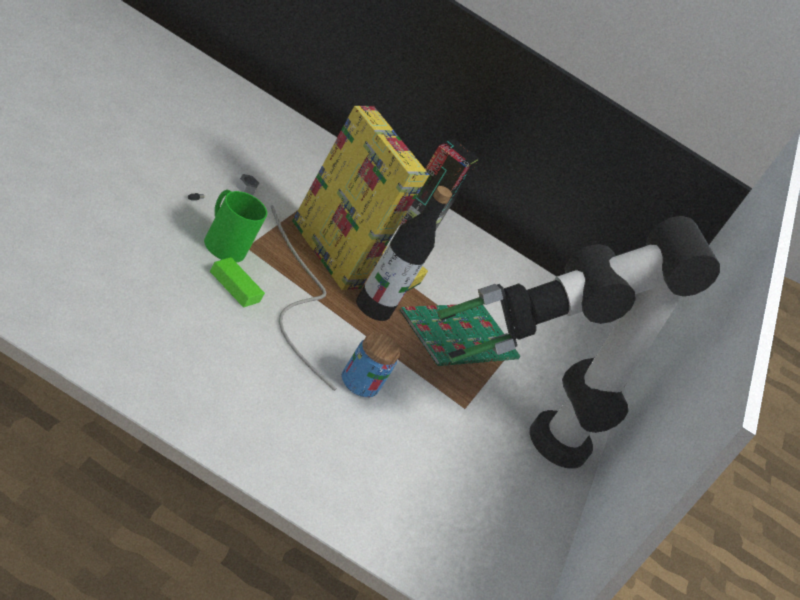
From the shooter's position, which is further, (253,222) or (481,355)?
(481,355)

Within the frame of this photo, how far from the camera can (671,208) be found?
3144mm

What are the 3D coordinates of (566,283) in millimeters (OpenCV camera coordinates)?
(286, -28, 2485)

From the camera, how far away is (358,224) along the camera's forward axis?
276.9cm

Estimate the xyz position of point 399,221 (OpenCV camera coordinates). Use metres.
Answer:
(-0.001, -0.149, 2.750)

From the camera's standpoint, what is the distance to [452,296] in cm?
298.5

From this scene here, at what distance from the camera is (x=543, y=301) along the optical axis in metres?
2.475

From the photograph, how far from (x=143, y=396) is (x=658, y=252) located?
2.943ft

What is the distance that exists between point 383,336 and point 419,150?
0.787 meters

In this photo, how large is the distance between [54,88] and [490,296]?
102.5 centimetres

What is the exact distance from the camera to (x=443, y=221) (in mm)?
3191

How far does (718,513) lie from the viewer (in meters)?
4.407

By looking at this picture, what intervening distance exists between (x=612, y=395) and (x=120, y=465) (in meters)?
1.327

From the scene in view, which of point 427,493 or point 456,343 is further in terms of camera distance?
point 456,343

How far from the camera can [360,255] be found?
9.091ft

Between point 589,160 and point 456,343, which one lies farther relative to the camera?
point 589,160

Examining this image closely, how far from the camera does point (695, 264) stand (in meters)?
2.432
